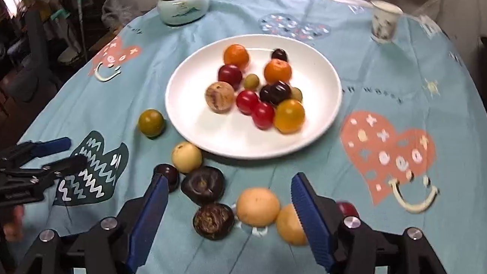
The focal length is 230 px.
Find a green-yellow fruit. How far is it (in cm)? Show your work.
Location: (151, 122)
Edge pixels: (141, 133), (161, 113)
Size in the image = √((161 - 141)² + (133 - 113)²) = 28 px
Physical size ≈ 4.0 cm
Depth = focal length · physical size / size in the image = 230 · 4.0 / 28 = 32.9 cm
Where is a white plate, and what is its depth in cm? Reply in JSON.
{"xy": [324, 113], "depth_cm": 29.0}
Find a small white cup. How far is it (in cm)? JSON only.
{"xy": [385, 21], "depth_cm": 37.5}
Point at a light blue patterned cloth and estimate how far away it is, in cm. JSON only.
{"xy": [402, 83], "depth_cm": 32.4}
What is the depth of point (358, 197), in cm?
22.7
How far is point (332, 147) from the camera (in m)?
0.275
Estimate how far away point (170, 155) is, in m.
0.299
